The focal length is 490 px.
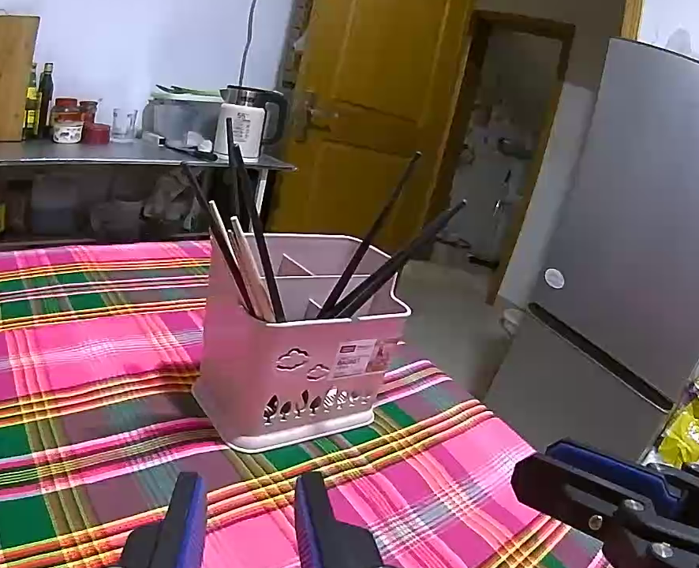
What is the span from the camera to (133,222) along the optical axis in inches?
61.72

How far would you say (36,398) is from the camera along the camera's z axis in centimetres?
31.9

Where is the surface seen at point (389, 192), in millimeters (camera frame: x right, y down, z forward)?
(180, -396, 2089)

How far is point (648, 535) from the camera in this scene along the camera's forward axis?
0.11 metres

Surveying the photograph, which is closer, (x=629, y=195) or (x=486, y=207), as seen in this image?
(x=629, y=195)

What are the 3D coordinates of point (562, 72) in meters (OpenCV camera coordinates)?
(1.431, -1.401, 2.732)

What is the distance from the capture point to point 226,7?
5.345ft

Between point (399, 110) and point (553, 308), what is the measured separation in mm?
1096

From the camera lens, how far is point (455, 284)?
343.7 cm

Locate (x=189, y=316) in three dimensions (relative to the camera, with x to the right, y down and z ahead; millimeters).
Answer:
(-175, 34, 511)

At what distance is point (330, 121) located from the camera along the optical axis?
1714 millimetres

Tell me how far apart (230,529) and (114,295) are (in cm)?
33.7

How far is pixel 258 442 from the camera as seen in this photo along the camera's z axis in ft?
1.15

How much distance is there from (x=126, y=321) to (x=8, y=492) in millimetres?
251

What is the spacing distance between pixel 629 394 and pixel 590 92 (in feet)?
7.62

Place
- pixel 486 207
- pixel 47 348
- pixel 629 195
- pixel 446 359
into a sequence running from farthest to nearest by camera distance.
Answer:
pixel 486 207 > pixel 446 359 > pixel 629 195 > pixel 47 348

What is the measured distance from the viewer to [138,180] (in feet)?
5.22

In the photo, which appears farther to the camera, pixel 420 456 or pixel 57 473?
pixel 420 456

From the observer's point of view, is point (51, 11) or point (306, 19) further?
point (306, 19)

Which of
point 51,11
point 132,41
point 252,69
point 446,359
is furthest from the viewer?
point 446,359

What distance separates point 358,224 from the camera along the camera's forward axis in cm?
204.6

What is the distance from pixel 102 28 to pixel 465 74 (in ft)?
8.92
